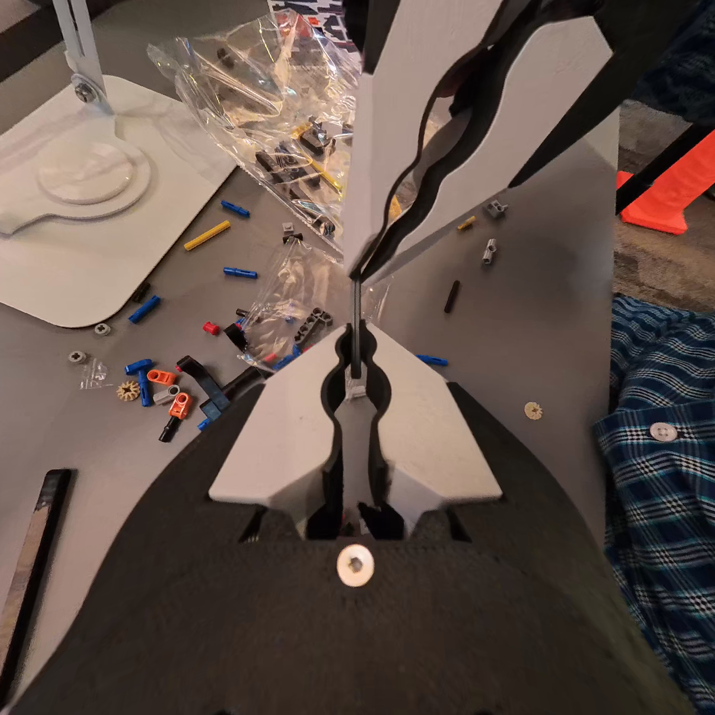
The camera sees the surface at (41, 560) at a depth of 6.1 inches.
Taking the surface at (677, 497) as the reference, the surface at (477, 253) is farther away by 3.6 inches.
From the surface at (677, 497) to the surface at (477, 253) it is 8.3 inches.
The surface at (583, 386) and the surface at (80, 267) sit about 15.0 inches from each other.
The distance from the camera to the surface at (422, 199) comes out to 4.5 inches.
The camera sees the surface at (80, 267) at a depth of 8.3 inches.
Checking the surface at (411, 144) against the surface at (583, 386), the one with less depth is the surface at (411, 144).
